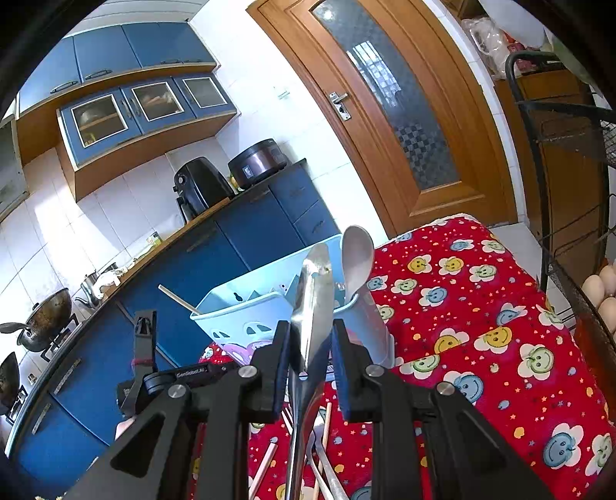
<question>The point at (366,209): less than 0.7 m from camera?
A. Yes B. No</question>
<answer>B</answer>
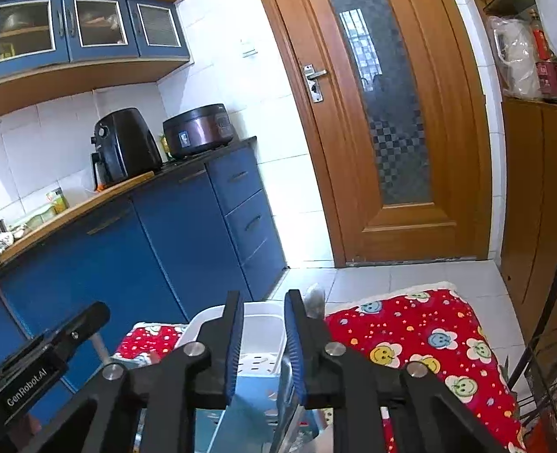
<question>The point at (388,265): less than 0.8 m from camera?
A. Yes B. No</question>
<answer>B</answer>
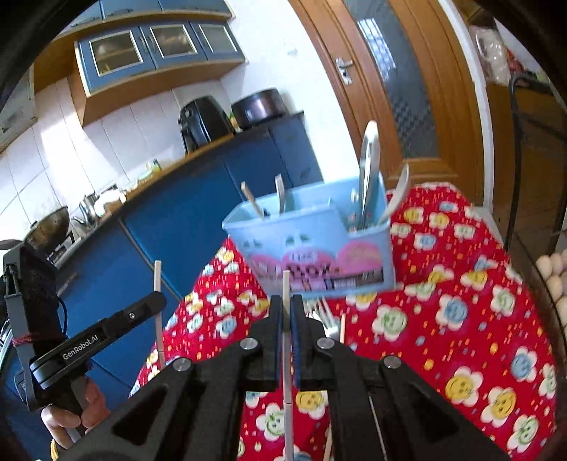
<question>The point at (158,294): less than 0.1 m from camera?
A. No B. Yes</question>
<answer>A</answer>
